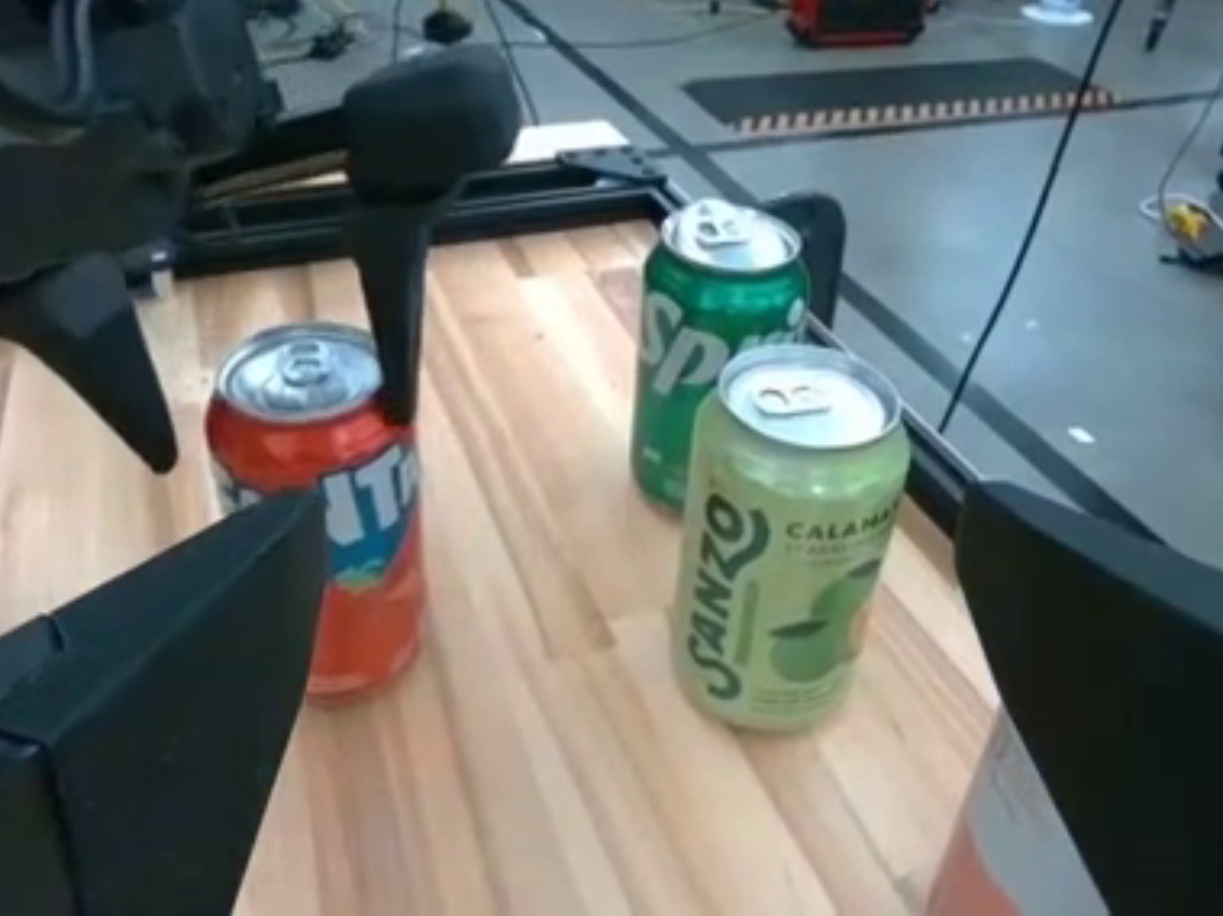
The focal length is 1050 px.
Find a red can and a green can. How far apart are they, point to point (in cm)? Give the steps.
Red can: pixel (301, 433), depth ≈ 30.3 cm
Green can: pixel (798, 437), depth ≈ 30.1 cm
Gap across the image ≈ 14.3 cm
Depth gap = 30.3 − 30.1 = 0.2 cm
Straight-line distance = √(gap across the image² + depth gap²) = √(14.3² + 0.2²) = 14.3 cm
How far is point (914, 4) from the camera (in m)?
3.808
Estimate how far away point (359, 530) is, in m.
0.320
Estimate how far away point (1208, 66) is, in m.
3.714
